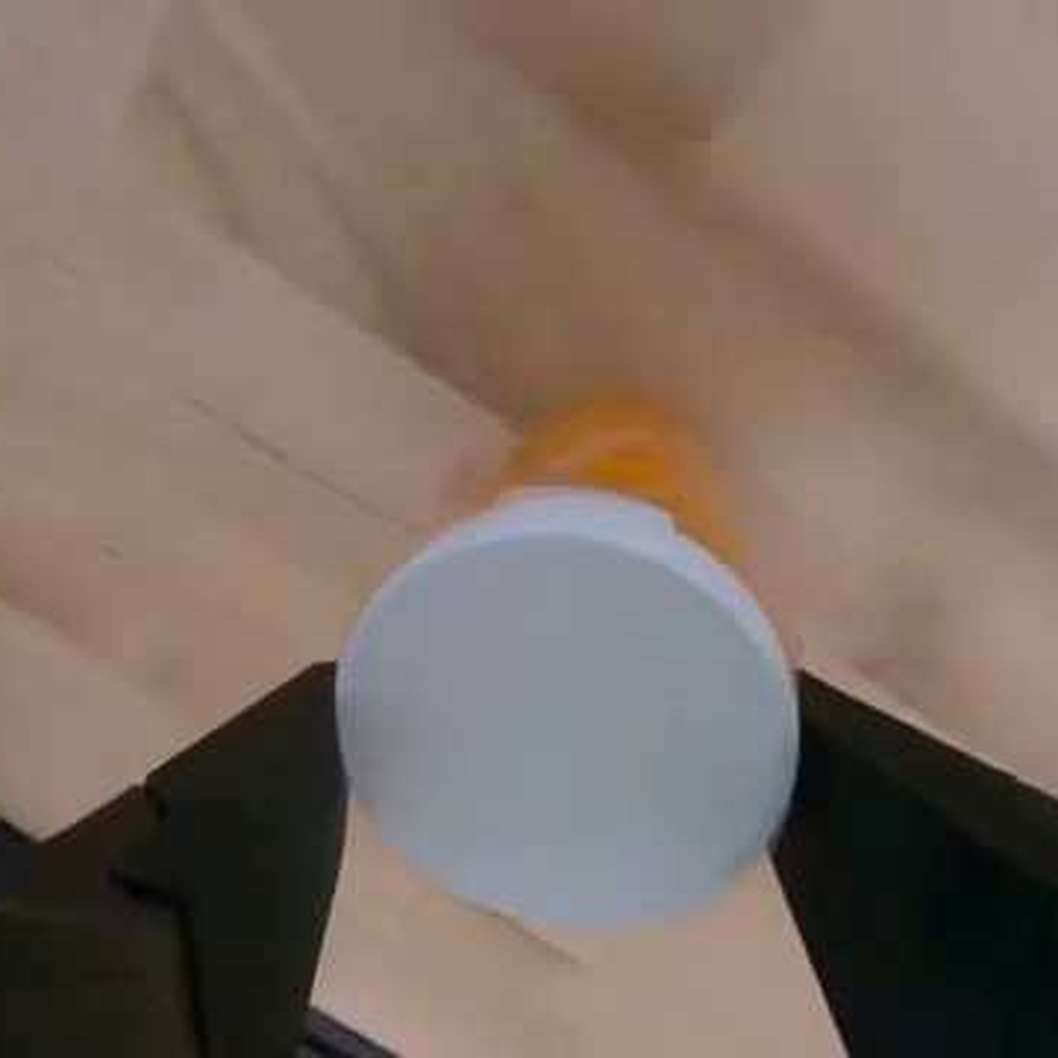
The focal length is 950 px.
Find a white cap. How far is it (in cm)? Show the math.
Position in the image: (571, 689)
Edges: (423, 549), (720, 891)
Apparent size = √((720 - 423)² + (891 - 549)²) = 453 px
Real size ≈ 4.2 cm
Depth = focal length · real size / apparent size = 950 · 4.2 / 453 = 8.8 cm
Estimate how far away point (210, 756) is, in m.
0.079
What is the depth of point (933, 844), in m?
0.070
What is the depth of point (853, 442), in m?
0.153
